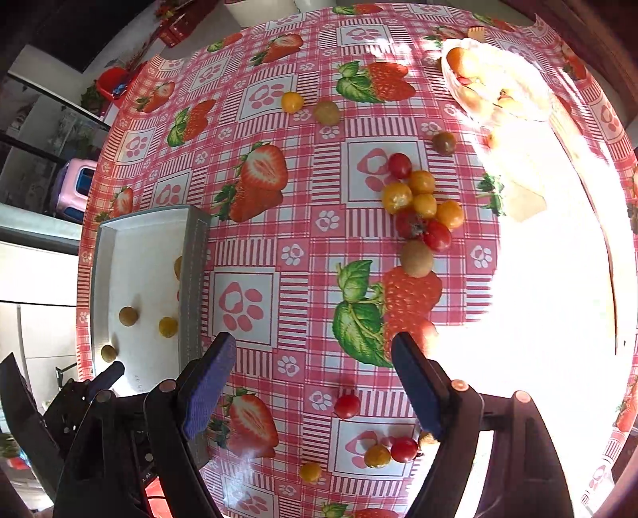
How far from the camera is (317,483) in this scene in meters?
0.170

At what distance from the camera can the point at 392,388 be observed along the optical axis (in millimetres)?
167

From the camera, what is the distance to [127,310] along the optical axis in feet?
0.749

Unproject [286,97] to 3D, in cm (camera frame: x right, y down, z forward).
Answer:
(-2.6, -17.4, 20.0)

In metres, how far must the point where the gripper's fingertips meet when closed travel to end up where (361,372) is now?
0.071

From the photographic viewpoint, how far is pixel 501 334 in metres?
0.147

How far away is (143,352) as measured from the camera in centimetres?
23.7

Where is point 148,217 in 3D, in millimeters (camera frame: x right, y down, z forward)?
(-190, -62, 232)

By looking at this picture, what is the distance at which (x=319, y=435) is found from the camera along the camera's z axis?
0.177 metres

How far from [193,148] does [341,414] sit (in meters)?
0.324

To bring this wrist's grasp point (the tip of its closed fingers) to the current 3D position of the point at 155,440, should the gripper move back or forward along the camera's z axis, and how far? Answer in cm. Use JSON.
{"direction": "back", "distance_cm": 8.4}

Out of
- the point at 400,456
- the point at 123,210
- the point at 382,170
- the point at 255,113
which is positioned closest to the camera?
the point at 400,456

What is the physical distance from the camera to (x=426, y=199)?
0.522 feet

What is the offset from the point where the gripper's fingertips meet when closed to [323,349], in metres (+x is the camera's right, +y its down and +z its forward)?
(0.007, 0.024, 0.056)

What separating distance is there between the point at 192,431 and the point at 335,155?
8.52 inches

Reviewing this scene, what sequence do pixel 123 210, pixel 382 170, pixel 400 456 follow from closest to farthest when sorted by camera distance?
1. pixel 400 456
2. pixel 382 170
3. pixel 123 210

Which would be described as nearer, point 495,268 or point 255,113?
point 495,268

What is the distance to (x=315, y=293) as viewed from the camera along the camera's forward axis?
7.56 inches

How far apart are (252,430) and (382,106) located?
0.336m

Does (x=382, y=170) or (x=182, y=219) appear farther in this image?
(x=182, y=219)

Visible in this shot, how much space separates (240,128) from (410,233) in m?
0.216

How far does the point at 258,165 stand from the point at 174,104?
0.262 m

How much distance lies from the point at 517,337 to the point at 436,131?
0.192 m

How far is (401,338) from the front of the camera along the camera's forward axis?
0.099 metres

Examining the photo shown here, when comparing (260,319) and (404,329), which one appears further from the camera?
(260,319)

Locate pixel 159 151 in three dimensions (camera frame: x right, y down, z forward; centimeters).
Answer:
(-22.6, -17.7, 27.7)

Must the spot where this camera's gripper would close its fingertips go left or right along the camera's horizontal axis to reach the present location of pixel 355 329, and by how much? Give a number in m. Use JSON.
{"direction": "right", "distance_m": 0.031}
